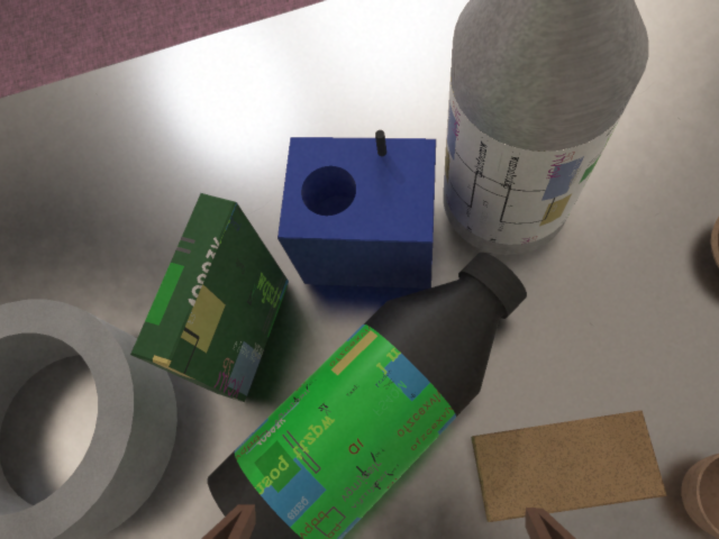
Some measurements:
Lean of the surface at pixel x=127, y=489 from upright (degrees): 0°
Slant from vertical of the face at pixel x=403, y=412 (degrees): 61°
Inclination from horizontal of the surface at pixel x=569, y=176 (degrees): 90°
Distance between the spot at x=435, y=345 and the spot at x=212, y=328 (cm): 9cm
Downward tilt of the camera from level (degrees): 69°
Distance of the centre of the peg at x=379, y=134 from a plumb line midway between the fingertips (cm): 15cm
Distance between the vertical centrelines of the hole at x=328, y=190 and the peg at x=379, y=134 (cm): 3cm
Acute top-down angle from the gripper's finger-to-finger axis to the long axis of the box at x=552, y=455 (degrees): 9°
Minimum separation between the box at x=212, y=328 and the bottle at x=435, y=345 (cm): 2cm
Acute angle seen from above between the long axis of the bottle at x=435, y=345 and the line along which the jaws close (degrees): 45°
